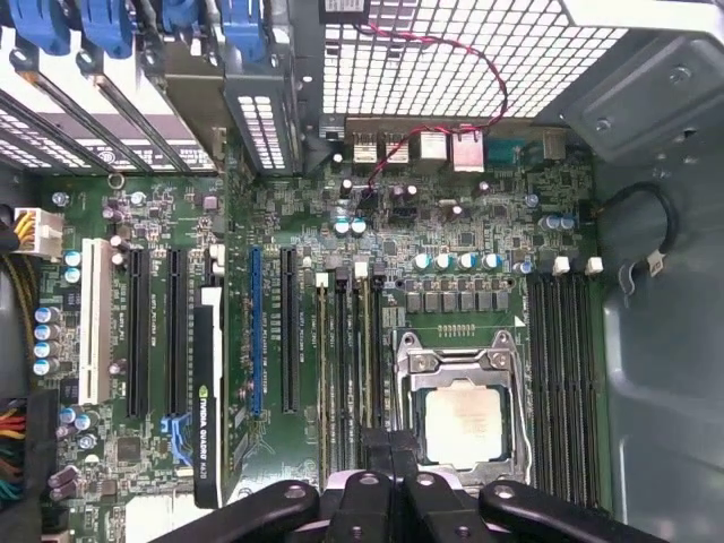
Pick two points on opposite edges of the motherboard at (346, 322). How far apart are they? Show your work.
True span ~ 31.0 cm
Edge pixels: (52, 361), (597, 289)
Apparent span = sqrt((597 - 52)**2 + (361 - 289)**2) = 550 px
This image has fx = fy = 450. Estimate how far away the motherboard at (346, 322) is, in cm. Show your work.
Distance = focal length * true span / apparent span = 450 * 31.0 / 550 = 25.4 cm
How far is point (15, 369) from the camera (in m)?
0.227
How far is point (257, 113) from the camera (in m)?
0.178
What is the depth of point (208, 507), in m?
0.178
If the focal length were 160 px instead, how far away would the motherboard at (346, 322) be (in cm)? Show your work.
Distance = focal length * true span / apparent span = 160 * 31.0 / 550 = 9.0 cm
